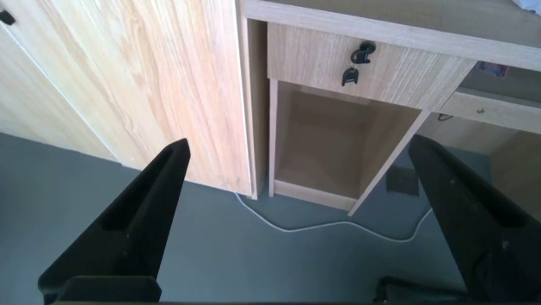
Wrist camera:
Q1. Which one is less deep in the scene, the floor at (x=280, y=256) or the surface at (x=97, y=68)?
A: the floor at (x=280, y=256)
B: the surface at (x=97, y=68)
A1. B

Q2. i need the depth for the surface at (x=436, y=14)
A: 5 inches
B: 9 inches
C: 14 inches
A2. C

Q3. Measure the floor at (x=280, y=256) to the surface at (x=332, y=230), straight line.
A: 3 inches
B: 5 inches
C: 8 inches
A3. C

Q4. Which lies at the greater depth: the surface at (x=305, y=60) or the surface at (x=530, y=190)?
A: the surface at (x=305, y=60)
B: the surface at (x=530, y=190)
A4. B

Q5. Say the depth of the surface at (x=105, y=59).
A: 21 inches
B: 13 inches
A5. A

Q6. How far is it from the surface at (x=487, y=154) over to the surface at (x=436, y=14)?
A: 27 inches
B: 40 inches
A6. B

